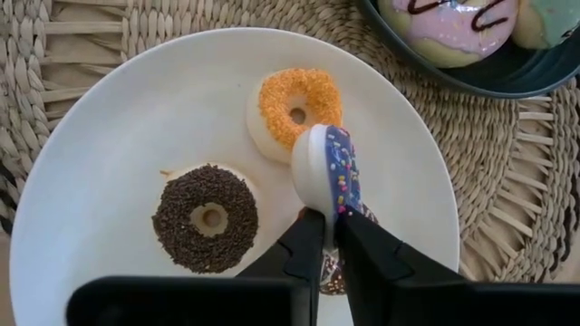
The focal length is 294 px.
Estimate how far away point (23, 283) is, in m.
0.105
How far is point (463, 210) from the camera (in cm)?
18.5
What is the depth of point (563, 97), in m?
0.214
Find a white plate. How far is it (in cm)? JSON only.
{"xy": [108, 136], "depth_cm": 12.4}
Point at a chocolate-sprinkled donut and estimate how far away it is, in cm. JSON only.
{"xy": [204, 218], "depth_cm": 12.3}
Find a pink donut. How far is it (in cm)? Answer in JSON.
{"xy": [450, 25], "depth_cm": 15.1}
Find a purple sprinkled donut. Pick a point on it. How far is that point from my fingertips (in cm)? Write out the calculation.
Where the fingertips would meet: at (319, 217), depth ≈ 11.0 cm
Purple sprinkled donut: at (328, 172), depth ≈ 9.6 cm
Forward = object depth - fingertip depth = 9.6 - 11.0 = -1.4 cm
Right of the fingertips ≈ 0.2 cm
Down from the fingertips ≈ -1.7 cm
Total distance = √(forward² + right² + down²) = √((-1.4)² + 0.2² + (-1.7)²) = 2.2 cm
